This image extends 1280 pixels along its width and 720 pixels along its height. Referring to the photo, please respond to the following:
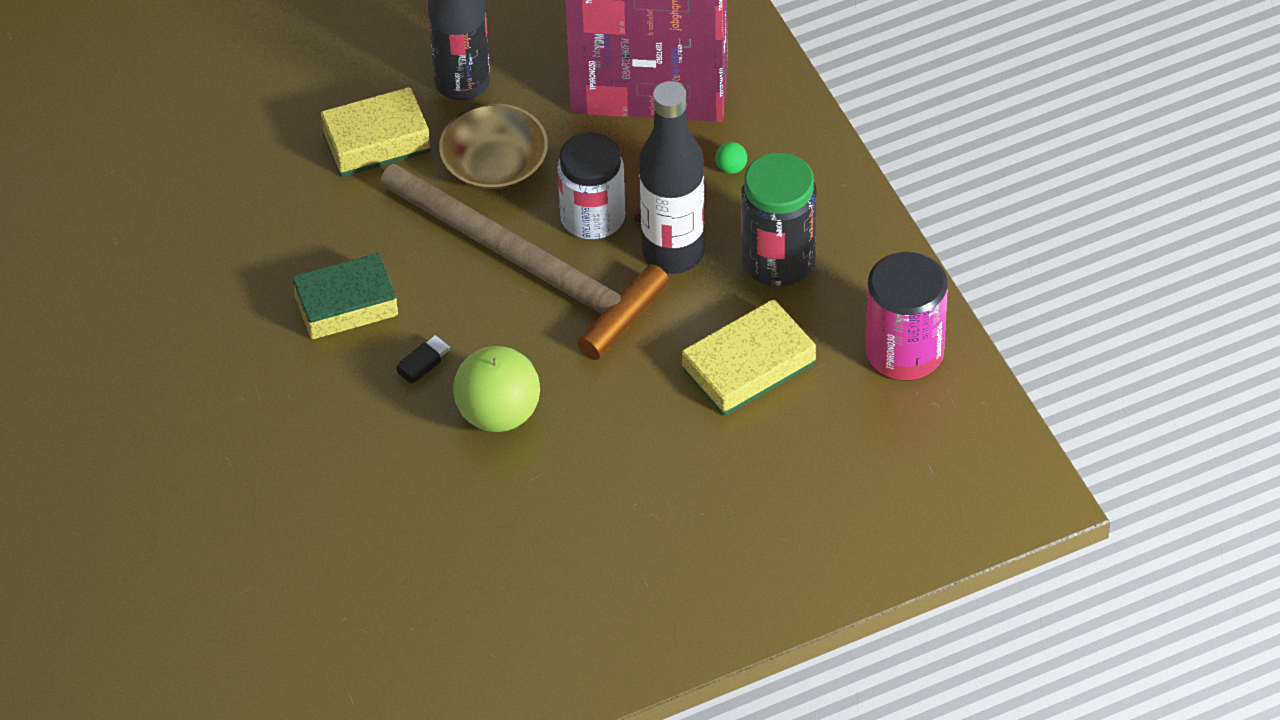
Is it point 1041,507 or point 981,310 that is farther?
point 981,310

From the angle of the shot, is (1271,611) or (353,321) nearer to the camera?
(353,321)

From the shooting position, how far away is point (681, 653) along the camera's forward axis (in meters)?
4.222

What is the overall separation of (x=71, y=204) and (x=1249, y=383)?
1.497 metres

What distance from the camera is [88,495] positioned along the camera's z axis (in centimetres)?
434.0

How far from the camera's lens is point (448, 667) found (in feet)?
13.838

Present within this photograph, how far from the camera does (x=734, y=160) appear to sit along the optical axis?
4534mm

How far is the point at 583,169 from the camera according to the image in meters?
4.439

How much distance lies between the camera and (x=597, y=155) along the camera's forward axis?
4.449m

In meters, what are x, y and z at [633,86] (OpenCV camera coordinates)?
(-0.006, -0.266, 4.564)

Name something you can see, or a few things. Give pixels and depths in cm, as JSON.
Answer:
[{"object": "bottle", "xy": [671, 186], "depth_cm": 437.8}, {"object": "sponge", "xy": [748, 357], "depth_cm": 438.5}]

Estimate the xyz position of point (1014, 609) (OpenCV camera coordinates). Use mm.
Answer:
(414, 276, 5176)

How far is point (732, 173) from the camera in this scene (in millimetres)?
4547

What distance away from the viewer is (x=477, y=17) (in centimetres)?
453.5

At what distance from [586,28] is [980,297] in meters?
1.066

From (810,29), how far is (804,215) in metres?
1.326

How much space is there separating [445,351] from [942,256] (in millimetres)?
1189

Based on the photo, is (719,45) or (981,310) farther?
(981,310)
